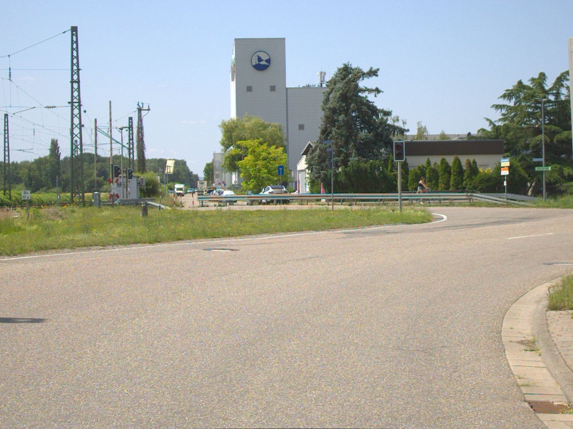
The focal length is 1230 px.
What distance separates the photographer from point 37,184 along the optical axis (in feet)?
183

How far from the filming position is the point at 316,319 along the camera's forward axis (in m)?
13.2

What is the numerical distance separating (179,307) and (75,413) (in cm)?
619

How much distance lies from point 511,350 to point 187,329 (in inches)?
129

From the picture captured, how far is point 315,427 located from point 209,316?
19.2 feet

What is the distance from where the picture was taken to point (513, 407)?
8489 millimetres

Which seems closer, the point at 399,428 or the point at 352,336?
the point at 399,428

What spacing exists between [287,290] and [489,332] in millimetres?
4590

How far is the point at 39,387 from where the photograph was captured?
29.4 ft

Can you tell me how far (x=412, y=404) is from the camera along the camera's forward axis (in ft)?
27.7

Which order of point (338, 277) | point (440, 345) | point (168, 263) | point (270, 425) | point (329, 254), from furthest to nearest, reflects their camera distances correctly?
point (329, 254), point (168, 263), point (338, 277), point (440, 345), point (270, 425)

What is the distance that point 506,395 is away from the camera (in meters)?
8.93

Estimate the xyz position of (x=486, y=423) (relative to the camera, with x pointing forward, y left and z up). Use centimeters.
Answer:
(787, -128, -133)

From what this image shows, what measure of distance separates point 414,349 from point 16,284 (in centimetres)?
750

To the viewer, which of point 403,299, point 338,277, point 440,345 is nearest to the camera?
point 440,345

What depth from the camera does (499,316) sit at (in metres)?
13.6

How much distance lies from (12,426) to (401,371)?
3.38 m

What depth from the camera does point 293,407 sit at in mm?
8234

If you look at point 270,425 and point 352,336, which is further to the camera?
point 352,336

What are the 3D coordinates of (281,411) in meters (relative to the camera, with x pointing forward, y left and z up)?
(8.15, 0.03, -1.30)

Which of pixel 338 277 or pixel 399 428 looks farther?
pixel 338 277

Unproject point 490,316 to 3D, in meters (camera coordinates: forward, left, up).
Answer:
(13.53, -2.25, -1.12)

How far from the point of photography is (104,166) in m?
73.6
